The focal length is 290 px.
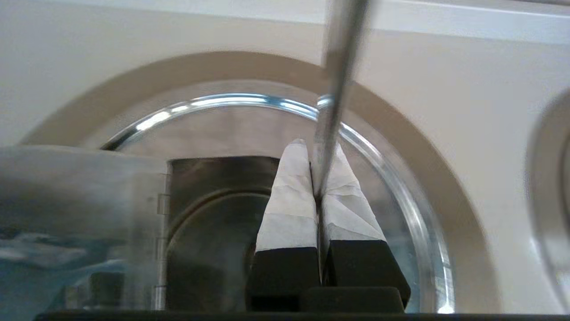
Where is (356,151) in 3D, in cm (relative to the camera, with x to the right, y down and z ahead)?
(5.1, -0.9, 20.6)

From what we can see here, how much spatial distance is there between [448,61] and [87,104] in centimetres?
28.7

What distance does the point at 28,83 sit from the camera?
0.662 ft

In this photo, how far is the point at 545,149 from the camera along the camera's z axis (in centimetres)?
22.5

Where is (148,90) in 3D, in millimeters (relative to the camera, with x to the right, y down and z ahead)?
(-98, -53, 206)

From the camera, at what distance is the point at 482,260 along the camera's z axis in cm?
18.3

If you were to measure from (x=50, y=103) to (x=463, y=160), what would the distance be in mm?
297

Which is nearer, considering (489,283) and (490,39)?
(489,283)

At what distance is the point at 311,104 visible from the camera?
0.713ft

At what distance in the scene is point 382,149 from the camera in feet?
0.671

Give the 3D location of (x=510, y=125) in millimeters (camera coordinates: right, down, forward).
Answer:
(181, -31, 231)

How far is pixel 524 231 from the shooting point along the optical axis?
0.646 ft

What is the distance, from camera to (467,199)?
19.8 cm

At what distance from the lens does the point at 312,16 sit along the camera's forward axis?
253 millimetres

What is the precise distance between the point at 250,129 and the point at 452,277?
16.1 cm

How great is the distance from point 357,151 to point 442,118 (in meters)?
0.079

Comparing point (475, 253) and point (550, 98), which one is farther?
point (550, 98)

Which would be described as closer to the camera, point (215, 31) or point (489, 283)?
point (489, 283)

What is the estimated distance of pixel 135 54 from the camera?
222 mm

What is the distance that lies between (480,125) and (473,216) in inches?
3.12

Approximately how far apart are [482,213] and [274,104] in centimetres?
16.4
